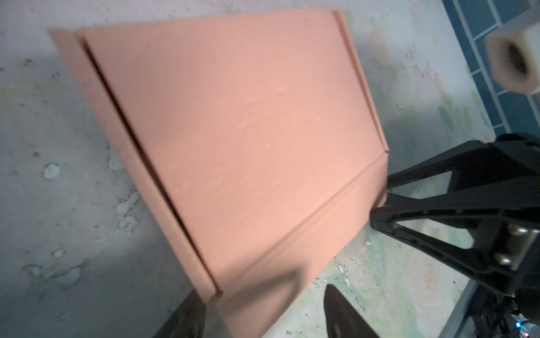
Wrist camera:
<question>what correction lines the end effector up with the box at <231, 104>? horizontal and vertical</question>
<answer>Needs 1.3 cm left and 7.9 cm up to point at the box at <231, 104>.</answer>
